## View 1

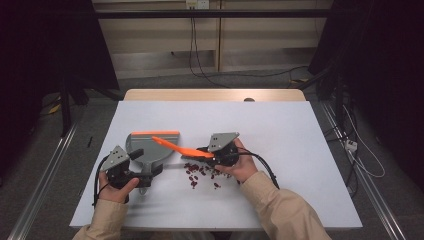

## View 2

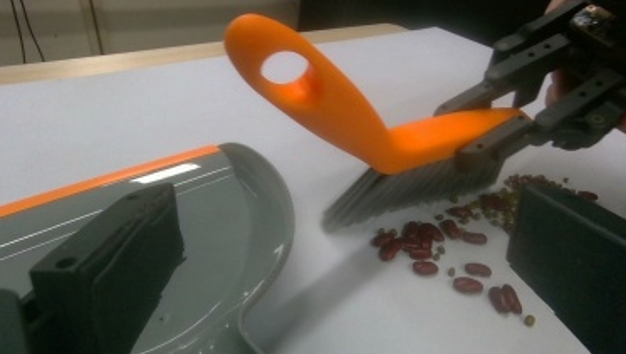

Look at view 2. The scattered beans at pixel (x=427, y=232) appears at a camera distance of 0.232 metres.
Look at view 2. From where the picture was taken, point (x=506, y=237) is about 0.240 metres away.
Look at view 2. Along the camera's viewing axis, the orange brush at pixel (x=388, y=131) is 0.175 metres out.
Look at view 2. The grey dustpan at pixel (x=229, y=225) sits 0.212 metres from the camera.
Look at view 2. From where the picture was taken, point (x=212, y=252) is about 0.195 metres away.
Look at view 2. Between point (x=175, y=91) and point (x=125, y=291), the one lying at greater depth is point (x=175, y=91).
